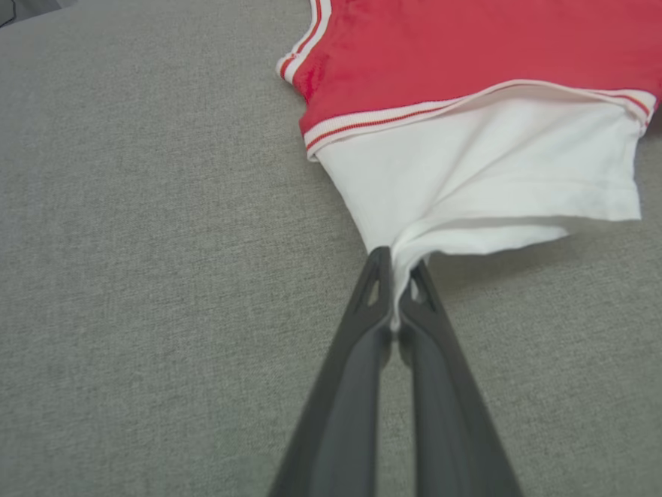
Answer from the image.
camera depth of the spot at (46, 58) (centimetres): 29.2
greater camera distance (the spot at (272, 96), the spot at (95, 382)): spot at (272, 96)
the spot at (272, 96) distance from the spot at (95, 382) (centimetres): 17.4
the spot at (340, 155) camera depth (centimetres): 17.8
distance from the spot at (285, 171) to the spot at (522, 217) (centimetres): 12.3
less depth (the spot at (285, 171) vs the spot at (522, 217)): spot at (522, 217)
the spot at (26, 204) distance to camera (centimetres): 21.7
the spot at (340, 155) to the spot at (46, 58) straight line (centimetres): 26.6
